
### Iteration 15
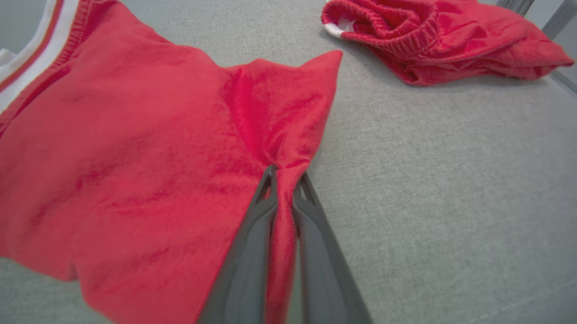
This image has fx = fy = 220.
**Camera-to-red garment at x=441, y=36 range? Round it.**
The depth is 14 cm.

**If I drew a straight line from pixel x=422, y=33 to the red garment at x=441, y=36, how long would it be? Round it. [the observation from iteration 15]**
I'd say 2 cm.


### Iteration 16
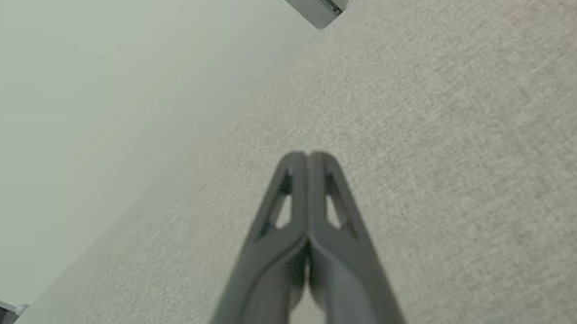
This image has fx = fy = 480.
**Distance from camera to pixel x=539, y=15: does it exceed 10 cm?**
Yes

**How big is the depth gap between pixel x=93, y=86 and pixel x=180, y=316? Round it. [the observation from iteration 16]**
Something like 47 cm.

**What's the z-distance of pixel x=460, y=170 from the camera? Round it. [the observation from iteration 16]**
I'd estimate 19 cm.

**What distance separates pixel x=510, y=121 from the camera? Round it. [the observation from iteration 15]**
Depth: 15 cm.

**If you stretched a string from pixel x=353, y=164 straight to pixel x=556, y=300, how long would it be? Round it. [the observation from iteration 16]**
approx 12 cm

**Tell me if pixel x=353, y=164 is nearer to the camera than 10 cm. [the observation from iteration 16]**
No

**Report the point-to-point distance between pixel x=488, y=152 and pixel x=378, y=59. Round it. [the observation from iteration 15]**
~10 cm

